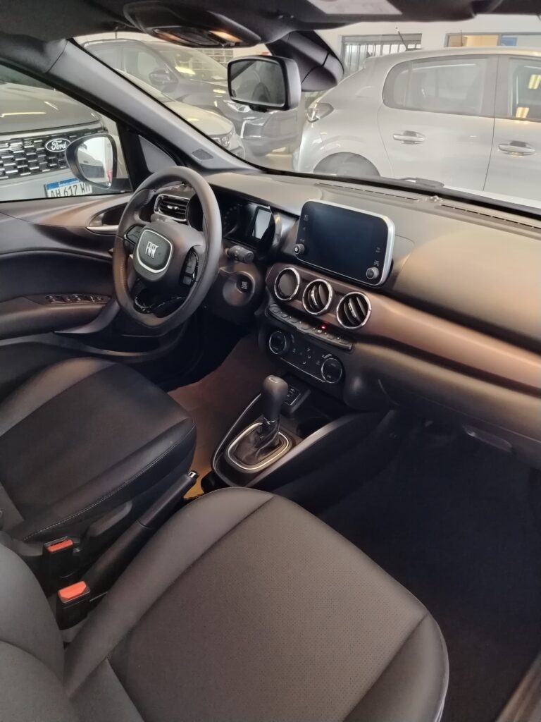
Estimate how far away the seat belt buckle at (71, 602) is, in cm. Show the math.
Endpoints: (72, 583), (72, 626)
Actual size ≈ 6.5 cm
Size in the image = 626 − 583 = 43 px
Focal length ≈ 500 px
Distance = focal length × actual size / size in the image = 500 × 6.5 / 43 = 75.6 cm
